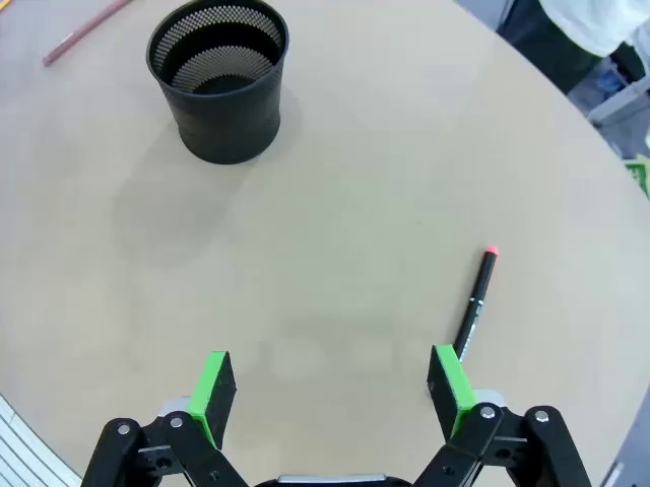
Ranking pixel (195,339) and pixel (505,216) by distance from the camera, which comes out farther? pixel (505,216)
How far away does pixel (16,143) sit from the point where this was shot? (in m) 0.244
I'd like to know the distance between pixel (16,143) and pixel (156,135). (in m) 0.151
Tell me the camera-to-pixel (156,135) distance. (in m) 0.266
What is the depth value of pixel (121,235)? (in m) 0.251
